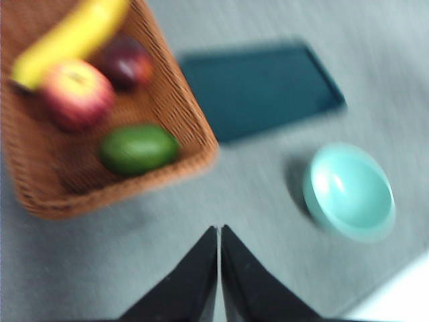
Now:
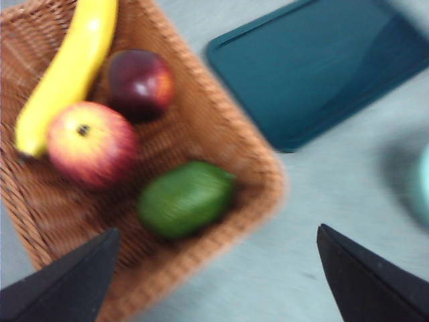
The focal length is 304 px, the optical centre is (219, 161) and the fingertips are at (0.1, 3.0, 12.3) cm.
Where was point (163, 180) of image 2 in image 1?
[127, 129]
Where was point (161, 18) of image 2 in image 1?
[154, 25]
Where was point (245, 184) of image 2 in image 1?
[187, 149]
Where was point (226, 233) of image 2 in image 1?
[166, 173]
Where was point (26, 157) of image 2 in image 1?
[16, 88]
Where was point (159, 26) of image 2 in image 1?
[151, 29]
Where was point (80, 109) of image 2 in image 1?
[77, 63]
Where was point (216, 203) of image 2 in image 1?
[163, 154]
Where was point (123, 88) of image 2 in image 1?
[113, 61]
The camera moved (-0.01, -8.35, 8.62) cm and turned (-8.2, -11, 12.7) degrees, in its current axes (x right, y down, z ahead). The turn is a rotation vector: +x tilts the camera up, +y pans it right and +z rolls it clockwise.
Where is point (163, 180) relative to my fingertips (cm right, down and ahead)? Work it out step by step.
In image 1: (127, 129)
Lens distortion: small
Corrected for the turn = (127, 129) rotated by (8.2, 11, -12.7) degrees = (177, 101)
Parallax in y = 101 - 180 = -79 px
Pixels from centre = 101 - 161 = -60 px
Depth = (focal length * move down - pixels from centre * move ahead) / parallax = (304 * (-8.35) - (-60) * 8.62) / (-79) = (-2538.4 - (-517.2)) / (-79) = -2021.2 / (-79) = 25.6 cm
Right of the camera = (x - centre x) * depth / focal length = (163 - 219) * 25.6 / 304 = -4.7 cm
Down from the camera = (y - centre y) * depth / focal length = (180 - 161) * 25.6 / 304 = 1.6 cm
Offset = (right, down, depth) - fingertips = (-4.7, 1.6, 25.6) - (0.1, 3.0, 12.3) = (-4.8, -1.4, 13.3) cm
Would closing now pinch that exact spot? no
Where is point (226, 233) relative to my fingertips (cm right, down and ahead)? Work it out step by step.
In image 1: (166, 173)
Lens distortion: small
Corrected for the turn = (166, 173) rotated by (8.2, 11, -12.7) degrees = (224, 135)
Parallax in y = 135 - 233 = -98 px
Pixels from centre = 135 - 161 = -26 px
Depth = (focal length * move down - pixels from centre * move ahead) / parallax = (304 * (-8.35) - (-26) * 8.62) / (-98) = (-2538.4 - (-224.12)) / (-98) = -2314.28 / (-98) = 23.6 cm
Right of the camera = (x - centre x) * depth / focal length = (226 - 219) * 23.6 / 304 = 0.5 cm
Down from the camera = (y - centre y) * depth / focal length = (233 - 161) * 23.6 / 304 = 5.6 cm
Offset = (right, down, depth) - fingertips = (0.5, 5.6, 23.6) - (0.1, 3.0, 12.3) = (0.4, 2.6, 11.3) cm
Would closing now pinch that exact spot? no
